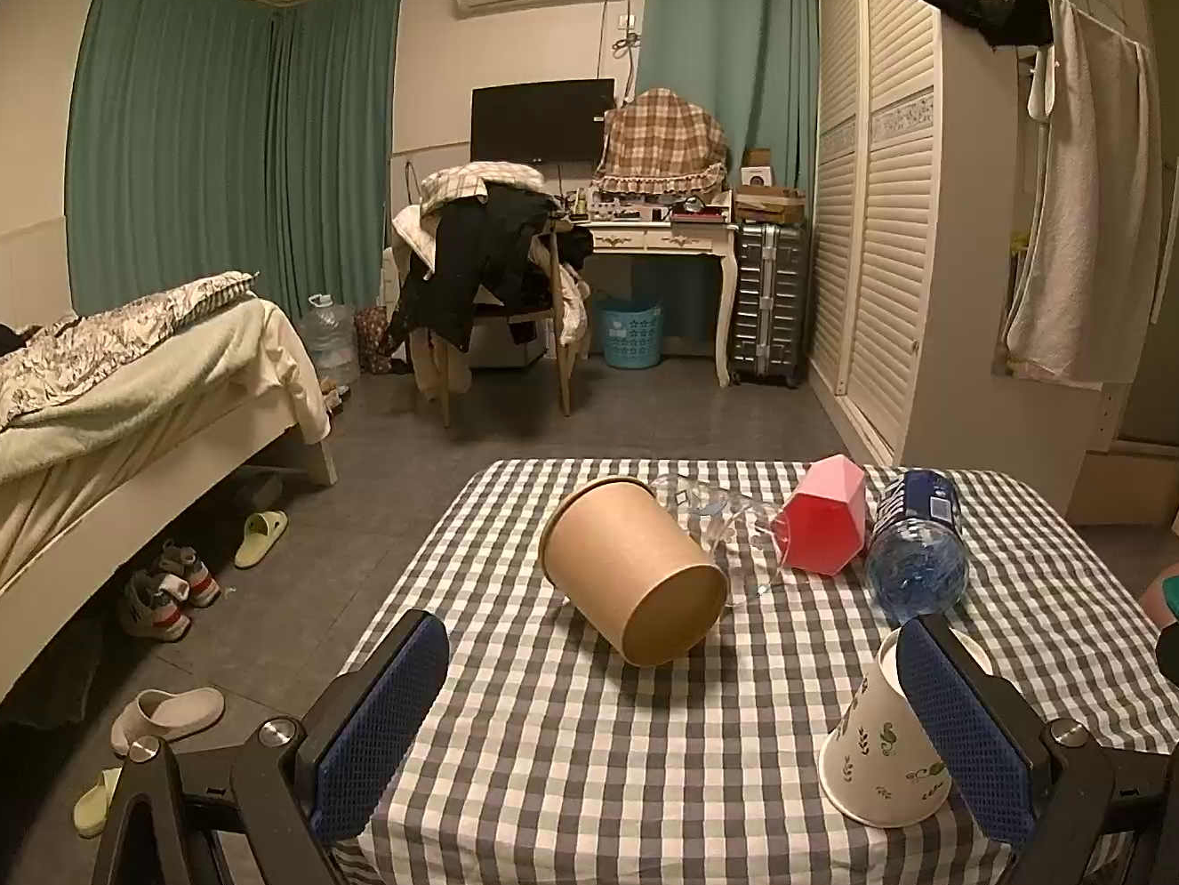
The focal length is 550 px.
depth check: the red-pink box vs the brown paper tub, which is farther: the red-pink box
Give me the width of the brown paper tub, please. 75 mm
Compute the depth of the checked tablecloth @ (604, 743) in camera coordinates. 255 mm
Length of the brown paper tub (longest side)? 117 mm
